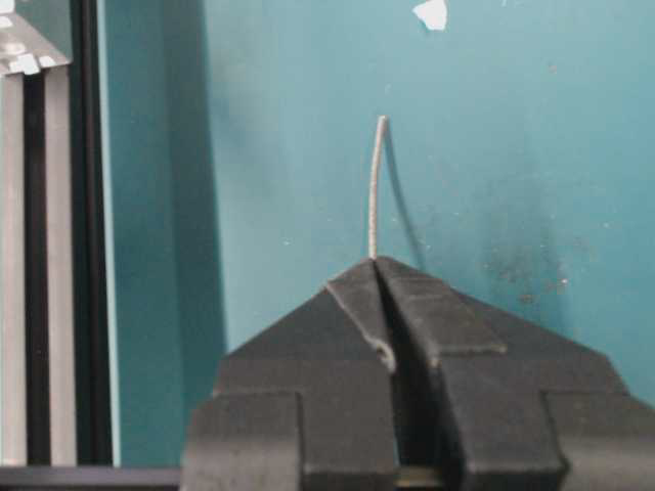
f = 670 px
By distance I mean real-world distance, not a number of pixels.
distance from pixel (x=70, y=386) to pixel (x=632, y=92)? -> 6.9 inches
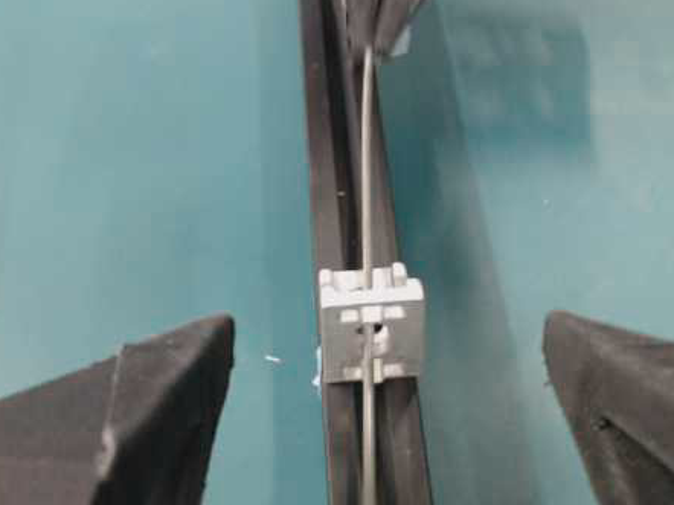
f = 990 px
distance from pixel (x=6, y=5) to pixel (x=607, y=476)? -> 11.8 inches
